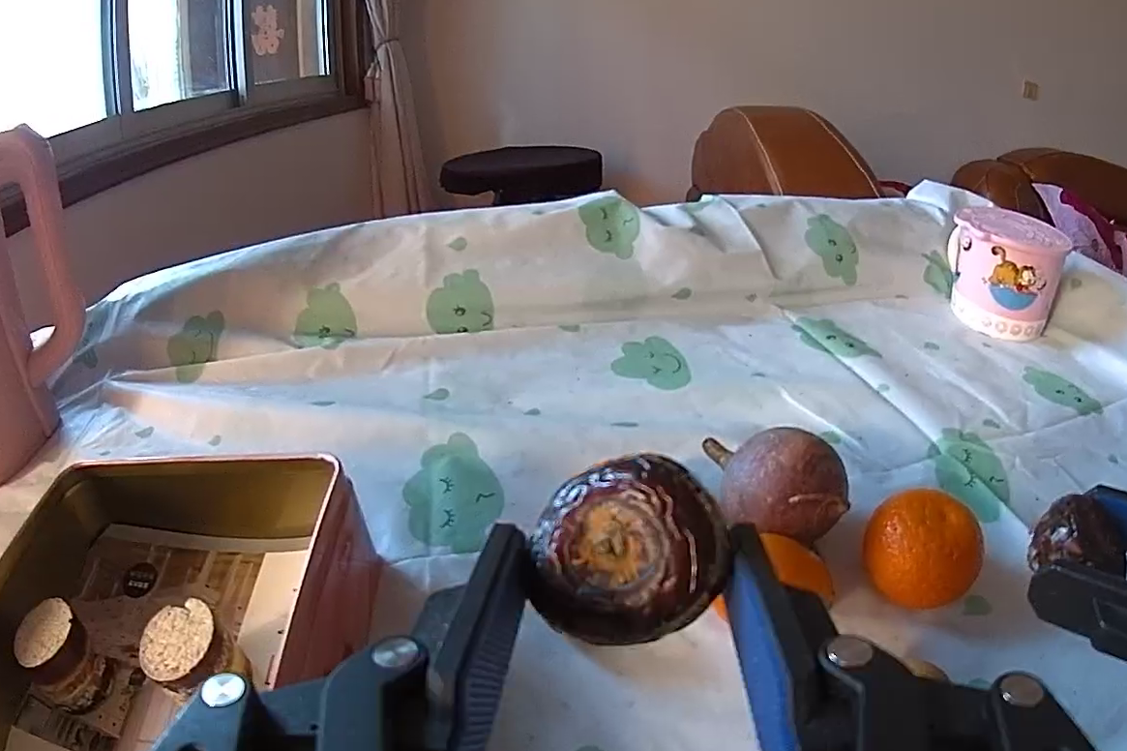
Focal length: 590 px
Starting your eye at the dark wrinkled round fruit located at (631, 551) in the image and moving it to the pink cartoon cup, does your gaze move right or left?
Right.
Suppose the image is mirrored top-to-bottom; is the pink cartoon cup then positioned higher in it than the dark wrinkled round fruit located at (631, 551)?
No.
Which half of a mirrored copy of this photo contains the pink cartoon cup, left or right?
Left.
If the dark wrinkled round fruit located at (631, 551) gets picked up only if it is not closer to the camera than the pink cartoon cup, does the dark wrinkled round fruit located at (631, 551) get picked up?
No.
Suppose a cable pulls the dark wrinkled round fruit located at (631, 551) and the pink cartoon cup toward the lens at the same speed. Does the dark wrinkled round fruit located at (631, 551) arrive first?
Yes.
